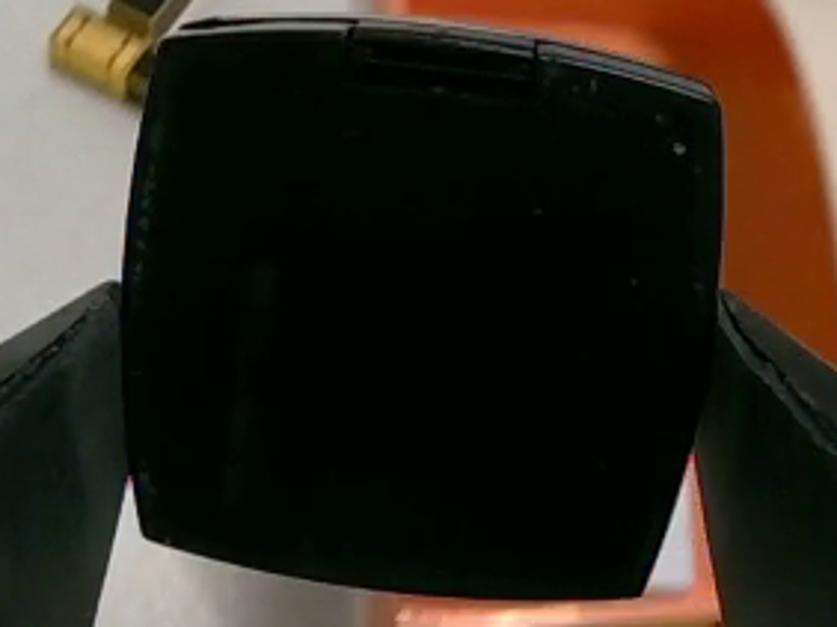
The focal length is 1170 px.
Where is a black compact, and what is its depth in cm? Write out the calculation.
Location: (422, 257)
Edge pixels: (126, 287), (712, 329)
Size in pixels = √((712 - 126)² + (329 - 287)²) = 588 px
Physical size ≈ 6.6 cm
Depth = focal length × physical size / size in pixels = 1170 × 6.6 / 588 = 13.1 cm
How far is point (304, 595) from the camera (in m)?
0.439
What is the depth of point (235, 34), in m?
0.128
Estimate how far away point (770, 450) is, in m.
0.113
